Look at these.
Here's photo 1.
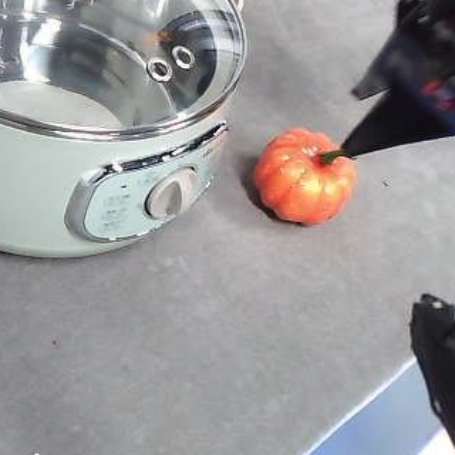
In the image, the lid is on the left.
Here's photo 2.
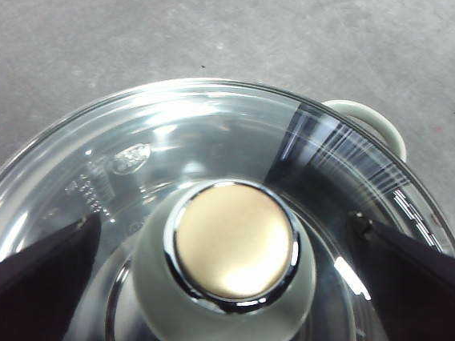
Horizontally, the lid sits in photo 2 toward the left.
